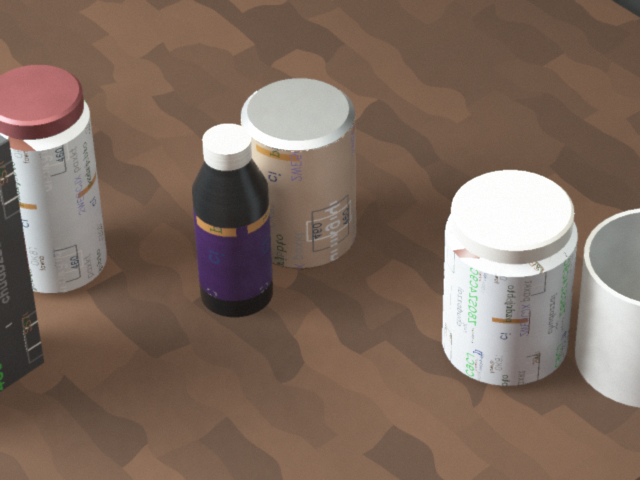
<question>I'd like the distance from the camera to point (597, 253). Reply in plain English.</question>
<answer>The scene depth at point (597, 253) is 1.24 m.</answer>
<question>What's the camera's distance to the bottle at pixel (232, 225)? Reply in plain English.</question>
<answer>The estimated depth of the bottle at pixel (232, 225) from the camera is 1.24 m.</answer>
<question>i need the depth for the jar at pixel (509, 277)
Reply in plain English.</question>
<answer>In camera coordinates, the jar at pixel (509, 277) has a depth of 1.18 m.</answer>
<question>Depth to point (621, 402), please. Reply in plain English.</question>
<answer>The z-distance from the camera to point (621, 402) is 1.23 m.</answer>
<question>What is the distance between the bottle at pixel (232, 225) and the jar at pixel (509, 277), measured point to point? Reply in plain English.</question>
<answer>The estimated distance from the jar at pixel (509, 277) to the bottle at pixel (232, 225) is 0.18 m.</answer>
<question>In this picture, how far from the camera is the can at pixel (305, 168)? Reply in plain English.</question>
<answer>The z-distance from the camera to the can at pixel (305, 168) is 1.27 m.</answer>
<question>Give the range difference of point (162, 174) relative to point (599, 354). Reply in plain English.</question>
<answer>The difference in camera distance, point (162, 174) minus point (599, 354), is 0.19 m.</answer>
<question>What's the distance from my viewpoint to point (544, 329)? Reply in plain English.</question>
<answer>The camera's distance to point (544, 329) comes out to 1.21 m.</answer>
